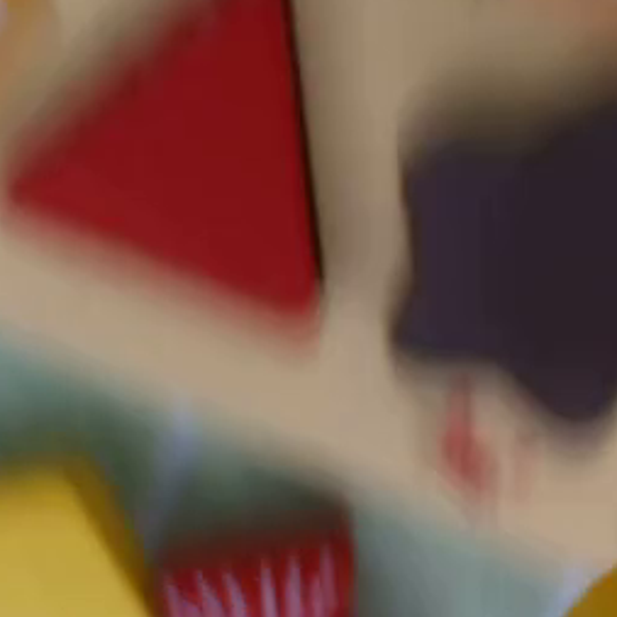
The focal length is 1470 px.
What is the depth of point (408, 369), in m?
0.170
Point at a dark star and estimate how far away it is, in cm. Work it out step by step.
Location: (552, 262)
Opposite edges: (465, 111), (616, 403)
Apparent span = √((616 - 465)² + (403 - 111)²) = 329 px
True span ≈ 3.6 cm
Depth = focal length · true span / apparent span = 1470 · 3.6 / 329 = 16.1 cm
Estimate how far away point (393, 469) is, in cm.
17.2
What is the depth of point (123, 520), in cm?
18.3
